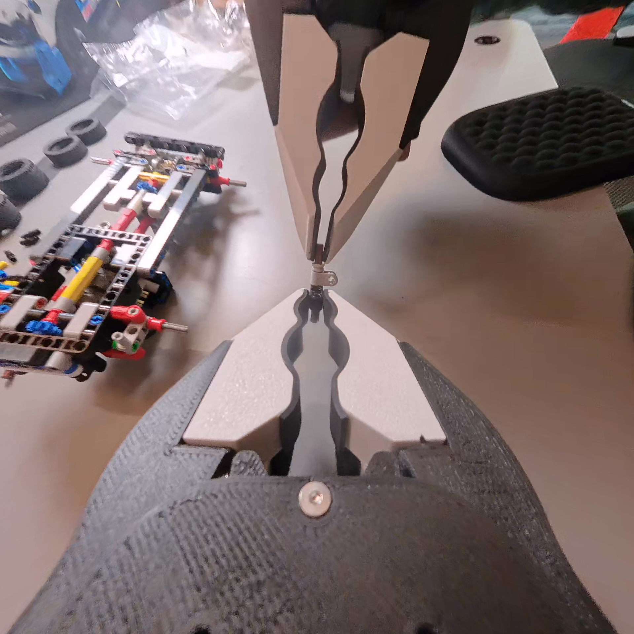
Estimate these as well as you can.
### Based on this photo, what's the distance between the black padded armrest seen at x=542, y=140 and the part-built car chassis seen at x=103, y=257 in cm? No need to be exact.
36

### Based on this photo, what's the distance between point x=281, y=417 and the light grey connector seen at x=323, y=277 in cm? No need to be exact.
9

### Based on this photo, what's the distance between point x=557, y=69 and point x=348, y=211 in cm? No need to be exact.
127

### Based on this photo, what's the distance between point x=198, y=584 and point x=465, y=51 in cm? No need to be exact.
58

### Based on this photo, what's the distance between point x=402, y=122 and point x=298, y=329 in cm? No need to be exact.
11

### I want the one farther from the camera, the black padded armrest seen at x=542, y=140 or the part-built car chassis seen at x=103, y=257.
black padded armrest

